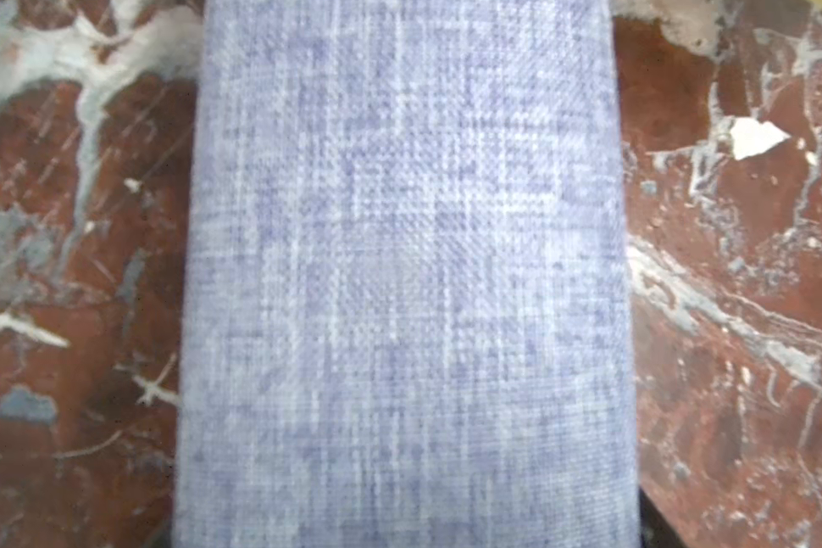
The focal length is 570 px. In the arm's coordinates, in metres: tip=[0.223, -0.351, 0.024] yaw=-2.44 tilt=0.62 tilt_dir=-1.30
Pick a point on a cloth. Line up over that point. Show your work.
Cloth: pixel (405, 524)
Where the gripper would land: (417, 515)
Offset right in the image ≈ -0.010 m
Offset up in the image ≈ 0.013 m
Image right, in the arm's axes = (cos(yaw), sin(yaw)) = (cos(-2.44), sin(-2.44)) = (-0.764, -0.645)
Image up, in the arm's axes = (-sin(yaw), cos(yaw)) = (0.645, -0.764)
Move = offset right × image right + offset up × image up = -0.010 × (-0.764, -0.645) + 0.013 × (0.645, -0.764) = (0.016, -0.003) m
Target = tip + move = (0.223, -0.351) + (0.016, -0.003) = (0.239, -0.354) m
Distance to move = √(0.016² + (-0.003)²) = 0.016 m
Lined up to begin with (within 0.02 m)? 0.016 < 0.02, so yes
